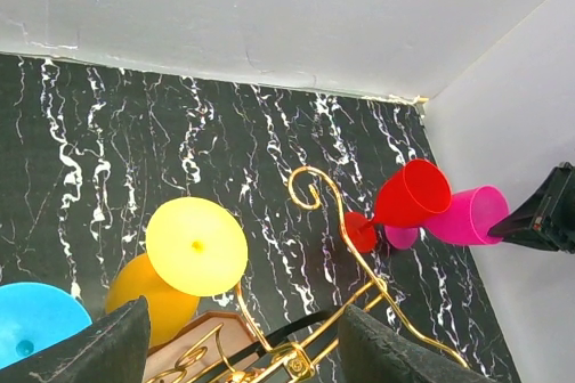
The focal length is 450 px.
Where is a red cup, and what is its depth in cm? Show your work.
Position in the image: (416, 195)
Endpoints: (383, 223), (442, 173)
Size in the image = sqrt((442 - 383)^2 + (223 - 173)^2) = 77 px
Real size ≈ 10.7 cm
Distance = focal length * real size / size in the image = 450 * 10.7 / 77 = 62.5 cm
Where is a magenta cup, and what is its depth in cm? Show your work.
Position in the image: (479, 208)
Endpoints: (465, 190), (465, 244)
Size in the image = 244 - 190 = 54 px
Real size ≈ 7.7 cm
Distance = focal length * real size / size in the image = 450 * 7.7 / 54 = 64.2 cm
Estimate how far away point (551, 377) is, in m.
0.757
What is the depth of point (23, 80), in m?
0.614
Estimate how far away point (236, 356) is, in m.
0.531
